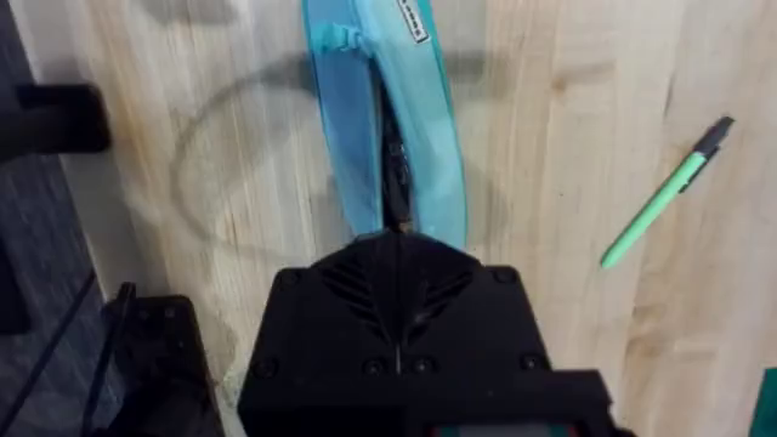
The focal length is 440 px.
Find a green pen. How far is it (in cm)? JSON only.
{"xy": [668, 194], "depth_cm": 34.9}
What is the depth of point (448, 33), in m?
0.30
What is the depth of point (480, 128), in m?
0.33
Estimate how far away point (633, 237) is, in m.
0.36
